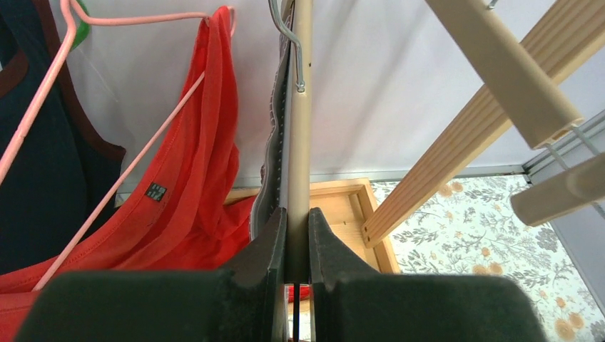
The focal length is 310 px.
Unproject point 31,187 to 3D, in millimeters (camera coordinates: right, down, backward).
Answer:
(-277, 14, -309)

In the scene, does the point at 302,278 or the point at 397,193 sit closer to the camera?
the point at 302,278

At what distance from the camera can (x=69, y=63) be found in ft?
1.25

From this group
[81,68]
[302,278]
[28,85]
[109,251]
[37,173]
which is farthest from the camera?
[81,68]

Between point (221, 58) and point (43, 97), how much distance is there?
215 mm

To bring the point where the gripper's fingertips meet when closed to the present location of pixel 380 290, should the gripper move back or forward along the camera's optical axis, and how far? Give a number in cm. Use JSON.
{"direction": "back", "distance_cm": 11.7}

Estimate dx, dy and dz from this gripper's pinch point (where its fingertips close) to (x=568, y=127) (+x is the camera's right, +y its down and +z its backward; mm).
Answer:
(150, -46, -20)

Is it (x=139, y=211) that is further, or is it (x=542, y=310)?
(x=542, y=310)

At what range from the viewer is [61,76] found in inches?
11.85

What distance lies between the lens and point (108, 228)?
0.25 metres

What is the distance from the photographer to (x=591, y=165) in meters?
0.16

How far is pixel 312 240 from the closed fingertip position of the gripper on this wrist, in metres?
0.05

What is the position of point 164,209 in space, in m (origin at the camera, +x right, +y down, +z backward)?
(-0.142, 0.036, -0.310)

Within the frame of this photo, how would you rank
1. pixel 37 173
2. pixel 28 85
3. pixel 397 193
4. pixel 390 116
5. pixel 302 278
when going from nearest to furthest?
1. pixel 302 278
2. pixel 28 85
3. pixel 37 173
4. pixel 397 193
5. pixel 390 116

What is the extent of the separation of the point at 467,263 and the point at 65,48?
74.5 centimetres

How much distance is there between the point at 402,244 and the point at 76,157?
59.2 cm

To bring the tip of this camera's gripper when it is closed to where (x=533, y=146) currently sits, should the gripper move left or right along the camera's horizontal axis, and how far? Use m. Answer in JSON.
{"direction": "right", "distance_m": 0.143}

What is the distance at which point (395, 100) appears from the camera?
540 mm

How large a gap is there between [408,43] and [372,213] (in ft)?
1.08

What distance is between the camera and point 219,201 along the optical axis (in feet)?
1.74

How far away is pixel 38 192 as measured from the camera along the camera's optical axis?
1.048 feet

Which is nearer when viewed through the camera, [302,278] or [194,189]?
[302,278]

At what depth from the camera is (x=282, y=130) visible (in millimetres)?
173

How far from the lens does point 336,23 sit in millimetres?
395

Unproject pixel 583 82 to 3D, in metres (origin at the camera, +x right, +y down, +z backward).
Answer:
(0.538, -0.176, -0.584)

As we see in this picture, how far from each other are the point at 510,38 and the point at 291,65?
0.14m

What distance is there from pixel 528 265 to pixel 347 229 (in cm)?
42.6
